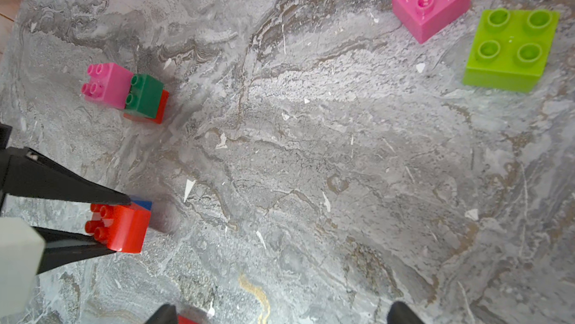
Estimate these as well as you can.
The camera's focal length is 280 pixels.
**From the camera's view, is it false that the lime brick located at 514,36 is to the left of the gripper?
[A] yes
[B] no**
[A] yes

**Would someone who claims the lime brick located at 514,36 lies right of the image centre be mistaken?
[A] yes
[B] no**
[B] no

